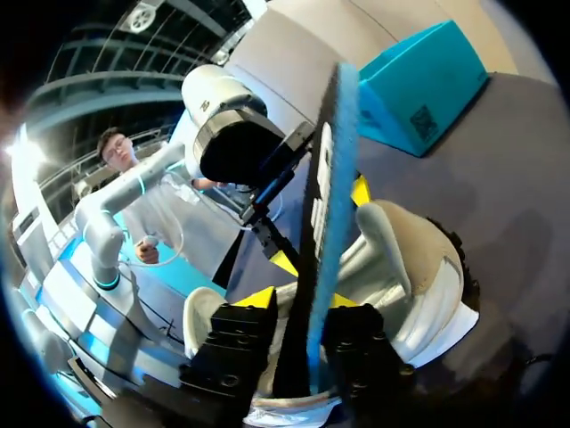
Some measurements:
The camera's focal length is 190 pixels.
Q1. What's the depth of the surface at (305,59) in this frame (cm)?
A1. 114.0 cm

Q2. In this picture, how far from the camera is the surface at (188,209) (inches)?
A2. 29.7 in

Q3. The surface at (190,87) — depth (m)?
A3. 0.212 m

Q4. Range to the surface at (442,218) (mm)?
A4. 159 mm

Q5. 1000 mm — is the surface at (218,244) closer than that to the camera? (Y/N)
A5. Y

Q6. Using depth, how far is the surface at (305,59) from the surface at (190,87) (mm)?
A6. 1471 mm

